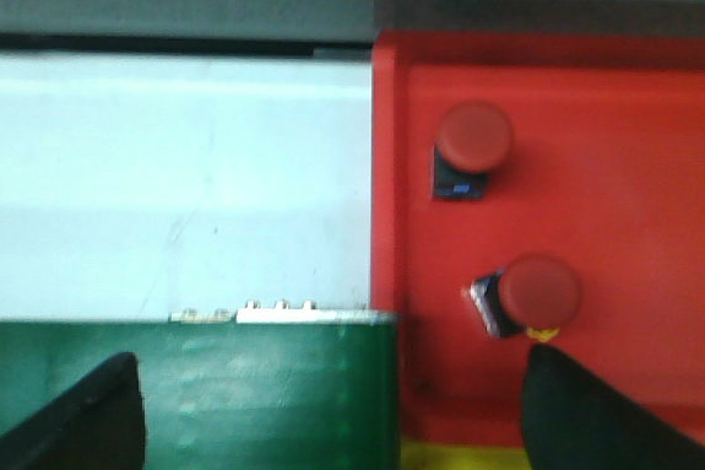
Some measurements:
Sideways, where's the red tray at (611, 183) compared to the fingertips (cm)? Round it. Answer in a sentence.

The arm's lateral step to align the jaws with the red tray at (611, 183) is 17 cm to the right.

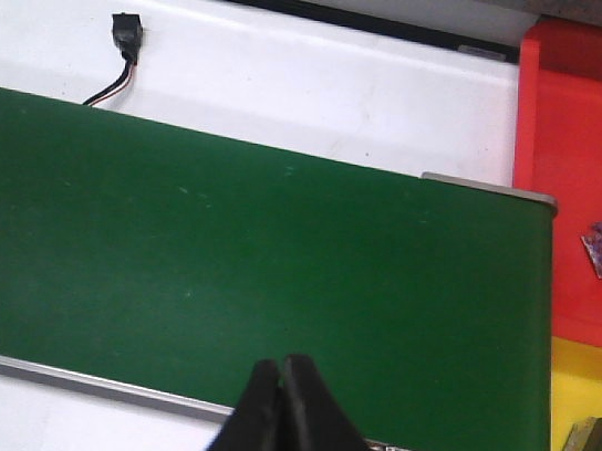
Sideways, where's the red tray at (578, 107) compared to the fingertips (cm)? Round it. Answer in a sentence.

The arm's lateral step to align the jaws with the red tray at (578, 107) is 22 cm to the right.

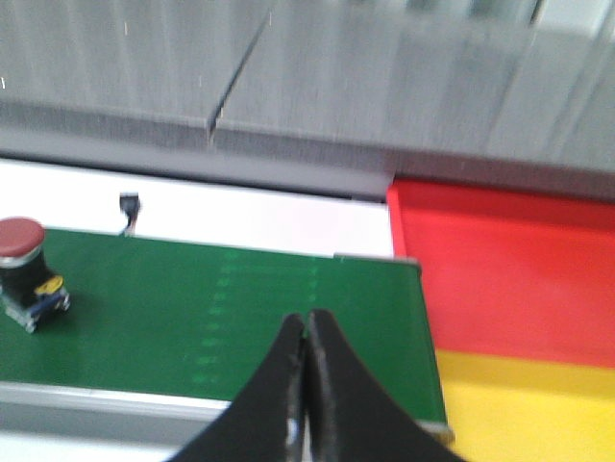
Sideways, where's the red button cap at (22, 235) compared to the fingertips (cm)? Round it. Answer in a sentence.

The arm's lateral step to align the jaws with the red button cap at (22, 235) is 18 cm to the left.

